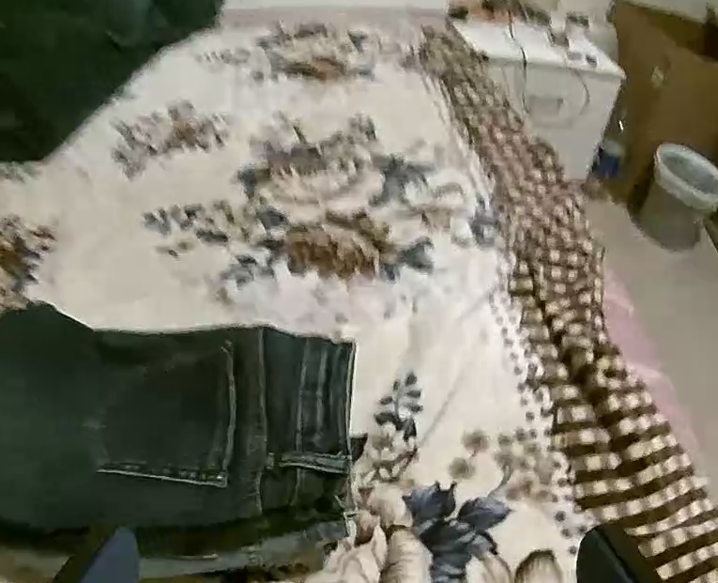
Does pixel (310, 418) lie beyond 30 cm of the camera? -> Yes
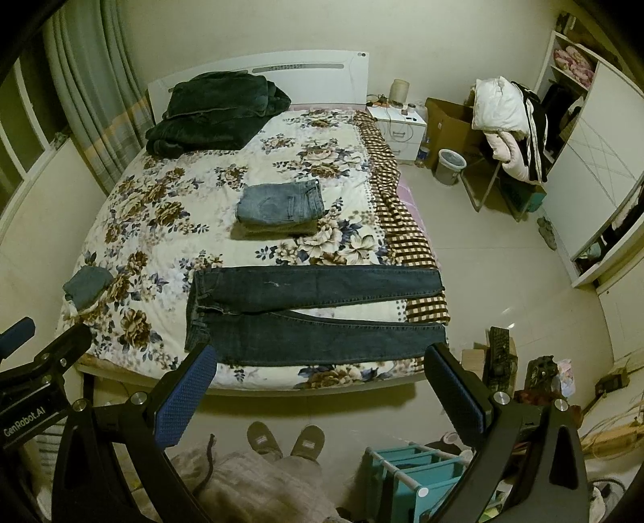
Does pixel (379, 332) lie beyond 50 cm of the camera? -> Yes
